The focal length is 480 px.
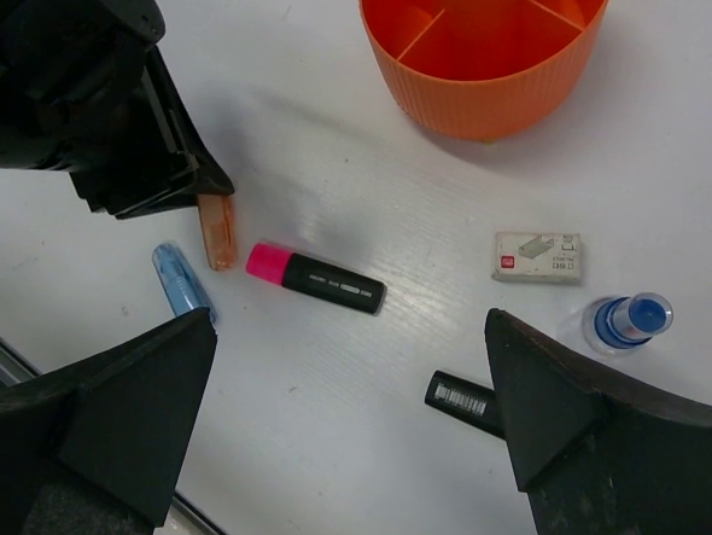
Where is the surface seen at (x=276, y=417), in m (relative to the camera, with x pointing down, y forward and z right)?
(0.108, 0.345, -0.057)

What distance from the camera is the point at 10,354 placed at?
41.8 cm

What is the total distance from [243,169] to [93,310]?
0.576ft

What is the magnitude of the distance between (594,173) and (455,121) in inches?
4.18

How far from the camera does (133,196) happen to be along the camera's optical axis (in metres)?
0.299

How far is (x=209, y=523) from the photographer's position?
0.343 meters

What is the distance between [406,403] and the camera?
0.323m

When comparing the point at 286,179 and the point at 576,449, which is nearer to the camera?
the point at 576,449

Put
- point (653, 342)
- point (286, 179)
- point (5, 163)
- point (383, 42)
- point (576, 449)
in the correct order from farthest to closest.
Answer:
1. point (286, 179)
2. point (383, 42)
3. point (653, 342)
4. point (5, 163)
5. point (576, 449)

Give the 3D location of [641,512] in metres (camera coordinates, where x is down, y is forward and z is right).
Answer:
(0.034, 0.065, 0.040)

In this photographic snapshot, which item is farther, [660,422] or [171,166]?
[171,166]

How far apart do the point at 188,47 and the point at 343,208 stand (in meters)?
0.230

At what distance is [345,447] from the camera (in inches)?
12.89

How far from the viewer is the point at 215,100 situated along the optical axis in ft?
1.376

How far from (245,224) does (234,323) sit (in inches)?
3.13

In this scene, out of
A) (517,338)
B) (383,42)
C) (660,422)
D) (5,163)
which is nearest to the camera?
(660,422)

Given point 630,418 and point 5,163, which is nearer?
point 630,418

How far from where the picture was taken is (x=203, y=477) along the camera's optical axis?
13.78 inches

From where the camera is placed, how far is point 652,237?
0.303 meters

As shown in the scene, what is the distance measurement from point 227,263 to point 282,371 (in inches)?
3.73

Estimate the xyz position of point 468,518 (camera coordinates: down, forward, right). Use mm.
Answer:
(159, 298, 71)

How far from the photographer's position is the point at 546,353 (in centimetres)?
10.3

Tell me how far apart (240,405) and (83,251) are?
206 millimetres
